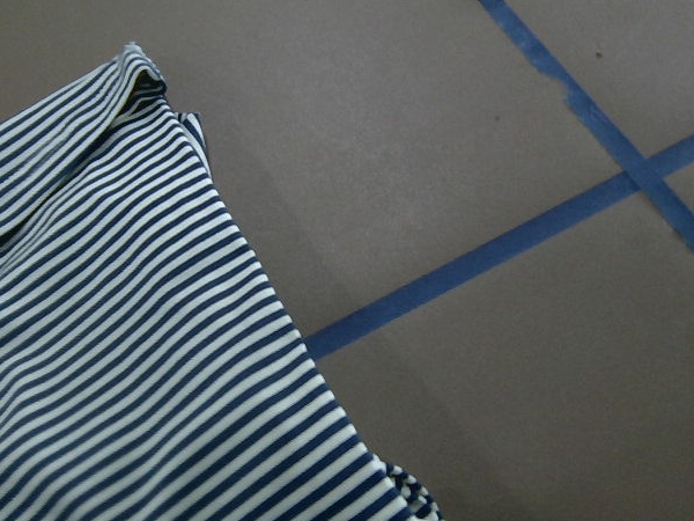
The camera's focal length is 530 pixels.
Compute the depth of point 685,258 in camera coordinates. 20.2 cm
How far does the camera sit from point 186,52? 27.0 cm
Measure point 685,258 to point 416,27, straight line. 15.7 cm
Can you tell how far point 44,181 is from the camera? 23.3 cm
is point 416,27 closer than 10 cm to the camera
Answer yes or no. No
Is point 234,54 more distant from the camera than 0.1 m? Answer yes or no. Yes
